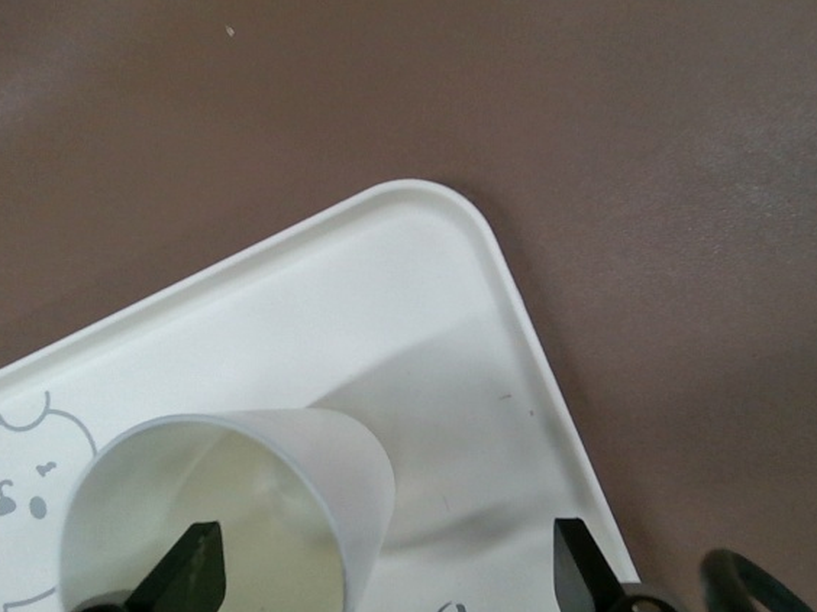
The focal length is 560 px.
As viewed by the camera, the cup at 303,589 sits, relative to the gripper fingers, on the left.
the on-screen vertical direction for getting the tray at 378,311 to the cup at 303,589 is down
